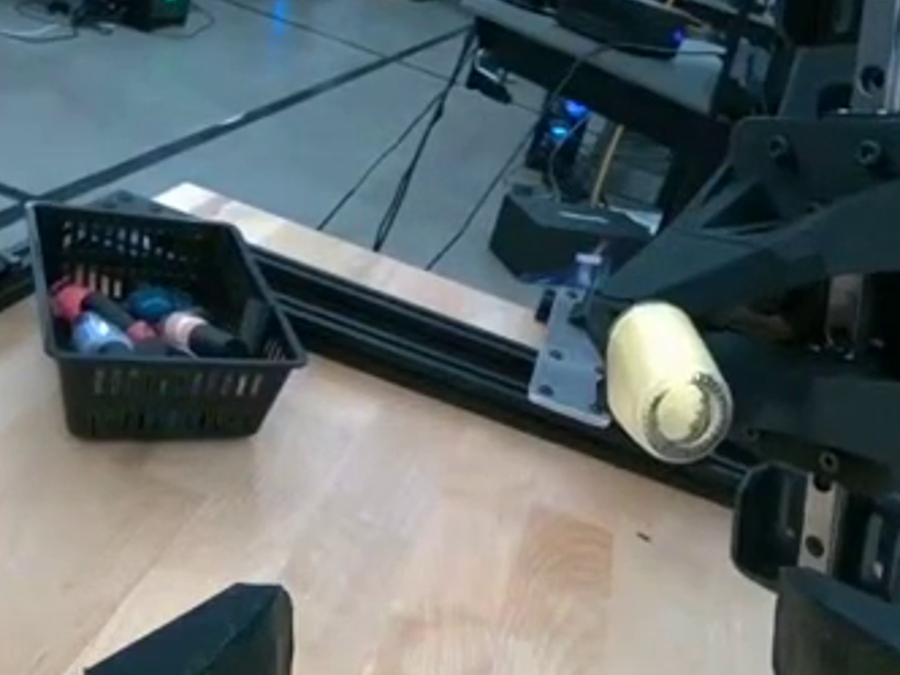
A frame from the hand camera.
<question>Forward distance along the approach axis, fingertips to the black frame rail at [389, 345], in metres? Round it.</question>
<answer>Roughly 0.41 m</answer>
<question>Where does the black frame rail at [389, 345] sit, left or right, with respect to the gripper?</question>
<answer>Left</answer>
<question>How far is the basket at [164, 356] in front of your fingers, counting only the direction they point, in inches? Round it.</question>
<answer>Roughly 12 in</answer>
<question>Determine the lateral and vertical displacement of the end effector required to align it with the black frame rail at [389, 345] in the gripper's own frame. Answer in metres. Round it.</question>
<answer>0.05 m to the left, 0.07 m down</answer>
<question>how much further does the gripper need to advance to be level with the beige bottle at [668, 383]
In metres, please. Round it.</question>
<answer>Roughly 0.05 m</answer>
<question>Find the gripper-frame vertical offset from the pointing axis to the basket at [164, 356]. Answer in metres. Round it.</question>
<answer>0.05 m down</answer>
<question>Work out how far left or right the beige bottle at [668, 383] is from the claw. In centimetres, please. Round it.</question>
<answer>3 cm to the right</answer>
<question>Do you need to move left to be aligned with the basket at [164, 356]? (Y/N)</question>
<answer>Y</answer>
